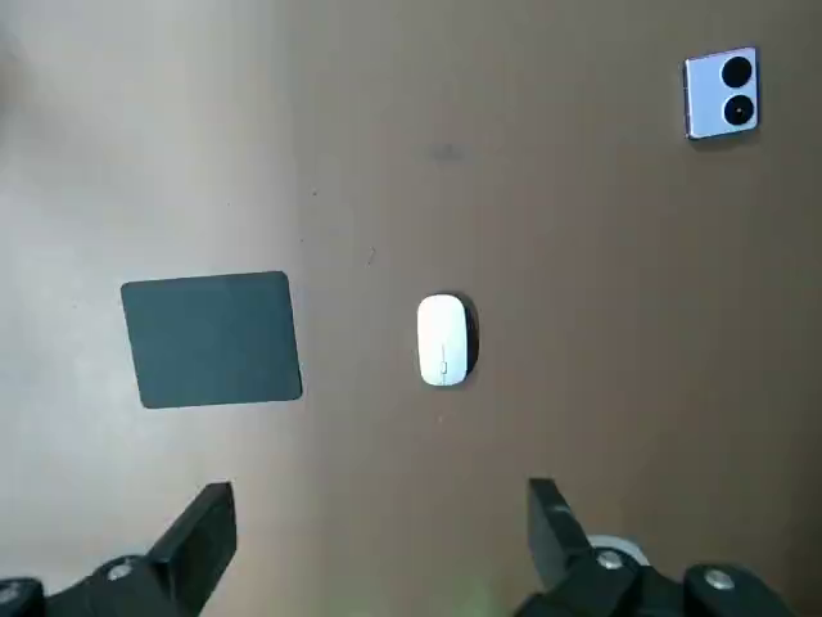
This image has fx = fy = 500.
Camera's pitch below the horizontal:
79°
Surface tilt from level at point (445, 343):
4°
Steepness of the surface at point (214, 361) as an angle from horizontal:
0°
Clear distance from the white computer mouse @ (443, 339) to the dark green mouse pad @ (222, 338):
15.0 centimeters
